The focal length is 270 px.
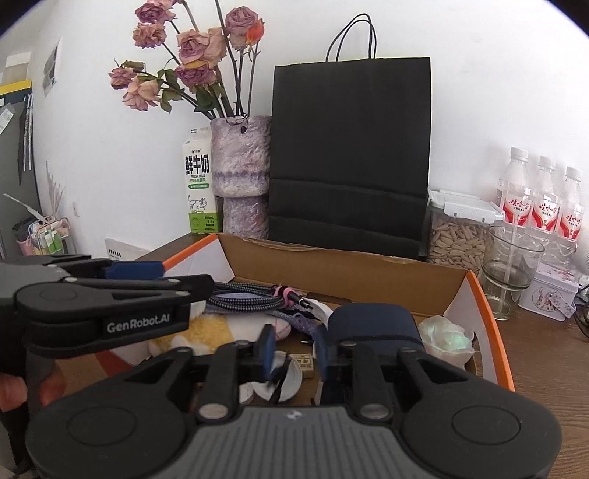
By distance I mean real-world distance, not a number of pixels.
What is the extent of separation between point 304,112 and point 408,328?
343 millimetres

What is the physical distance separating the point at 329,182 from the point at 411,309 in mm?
219

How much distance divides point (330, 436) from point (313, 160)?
399 mm

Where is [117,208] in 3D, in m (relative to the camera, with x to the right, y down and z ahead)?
(-0.701, -0.226, 0.898)

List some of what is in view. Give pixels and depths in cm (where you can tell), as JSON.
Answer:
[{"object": "dark blue roll", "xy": [372, 324], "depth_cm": 18.6}, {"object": "braided black cable", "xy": [243, 297]}, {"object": "white lid", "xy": [291, 380]}, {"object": "small tan block", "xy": [303, 365]}, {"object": "glass", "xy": [510, 273]}]

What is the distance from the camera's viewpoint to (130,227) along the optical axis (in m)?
0.897

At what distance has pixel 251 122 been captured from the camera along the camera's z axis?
16.25 inches

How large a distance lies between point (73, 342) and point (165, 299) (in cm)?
4.9

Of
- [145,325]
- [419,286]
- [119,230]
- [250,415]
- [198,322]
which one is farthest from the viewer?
[119,230]

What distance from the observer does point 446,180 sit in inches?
16.04

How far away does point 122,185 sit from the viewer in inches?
32.65

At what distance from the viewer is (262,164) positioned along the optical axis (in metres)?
0.453

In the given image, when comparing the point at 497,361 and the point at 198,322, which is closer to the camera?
the point at 497,361

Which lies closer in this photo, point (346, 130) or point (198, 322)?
point (198, 322)

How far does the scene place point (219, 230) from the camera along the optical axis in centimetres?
57.9

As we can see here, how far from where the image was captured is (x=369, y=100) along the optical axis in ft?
1.052

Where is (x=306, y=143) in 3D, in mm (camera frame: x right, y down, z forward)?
(17, -187, 390)

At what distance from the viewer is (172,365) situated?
0.248 feet
